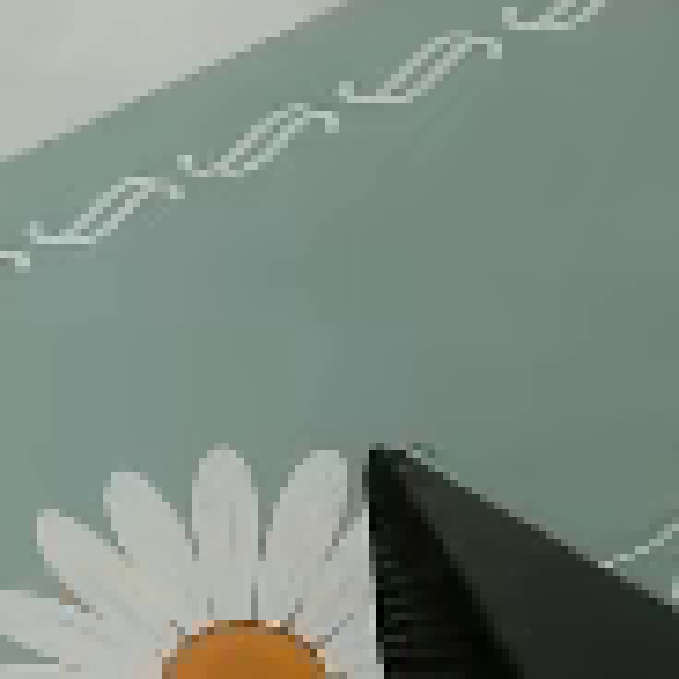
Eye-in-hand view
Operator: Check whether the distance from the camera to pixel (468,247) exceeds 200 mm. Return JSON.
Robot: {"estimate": true}
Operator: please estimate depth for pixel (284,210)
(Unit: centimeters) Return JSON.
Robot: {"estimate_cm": 36.5}
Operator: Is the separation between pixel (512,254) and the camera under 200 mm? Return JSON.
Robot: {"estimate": false}
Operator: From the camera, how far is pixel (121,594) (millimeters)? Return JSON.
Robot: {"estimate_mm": 391}
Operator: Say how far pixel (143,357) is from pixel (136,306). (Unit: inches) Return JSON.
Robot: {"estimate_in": 0.5}
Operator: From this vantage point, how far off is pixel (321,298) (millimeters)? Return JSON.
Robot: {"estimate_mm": 372}
